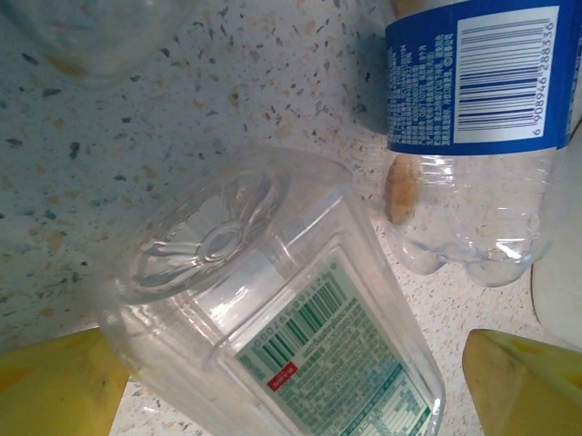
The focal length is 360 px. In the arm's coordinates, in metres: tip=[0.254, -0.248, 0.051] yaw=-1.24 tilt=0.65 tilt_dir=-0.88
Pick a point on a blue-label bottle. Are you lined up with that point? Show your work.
Blue-label bottle: pixel (473, 110)
Going straight down, the gripper lands at: (295, 347)
Error right in the image ≈ 0.055 m
Error up in the image ≈ 0.061 m
Image right, in the arm's axes = (cos(yaw), sin(yaw)) = (cos(-1.24), sin(-1.24)) = (0.325, -0.946)
Image up, in the arm's axes = (-sin(yaw), cos(yaw)) = (0.946, 0.325)
Move = error right · image right + error up · image up = 0.055 · (0.325, -0.946) + 0.061 · (0.946, 0.325) = (0.076, -0.032) m
Goal = tip + move = (0.254, -0.248) + (0.076, -0.032) = (0.330, -0.280) m
Length of the move = √(0.076² + (-0.032)²) = 0.082 m
Lined up (within 0.02 m)? 0.082 ≥ 0.02, so no
